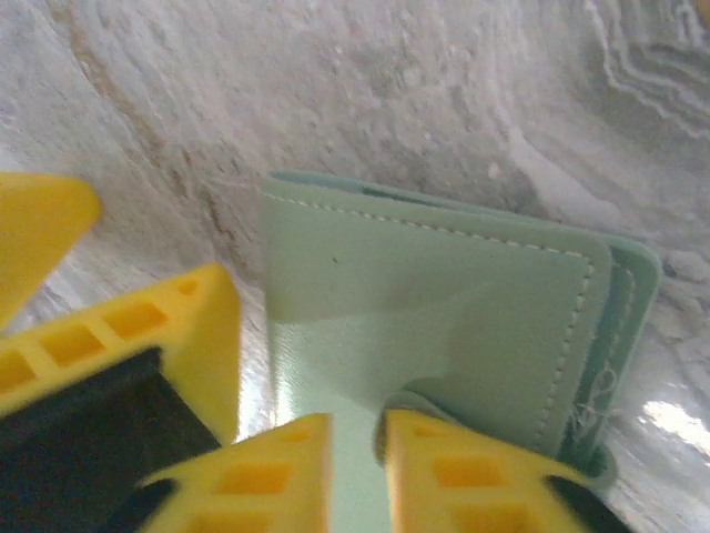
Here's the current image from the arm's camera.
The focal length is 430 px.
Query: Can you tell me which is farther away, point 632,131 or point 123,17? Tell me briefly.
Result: As for point 632,131 and point 123,17, the farther away is point 123,17.
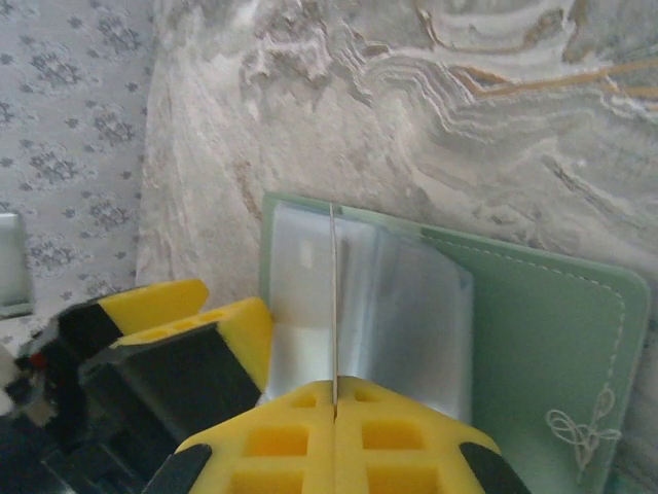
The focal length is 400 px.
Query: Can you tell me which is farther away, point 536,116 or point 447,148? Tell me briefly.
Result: As for point 536,116 and point 447,148, the farther away is point 447,148.
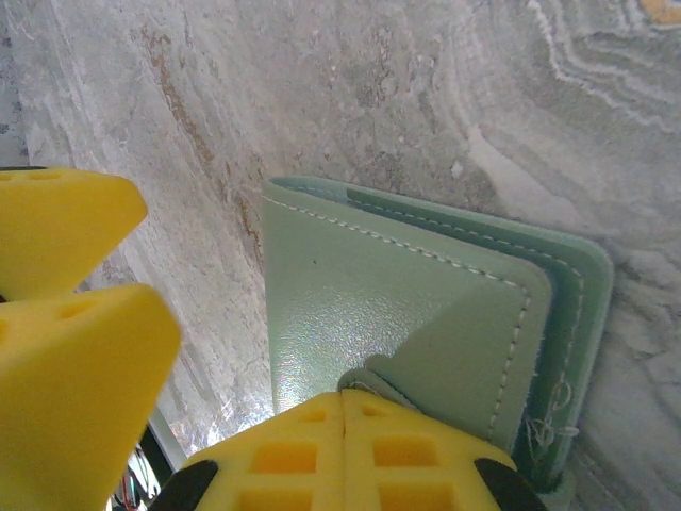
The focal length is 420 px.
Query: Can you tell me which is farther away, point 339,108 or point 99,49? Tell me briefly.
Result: As for point 339,108 and point 99,49, the farther away is point 99,49.
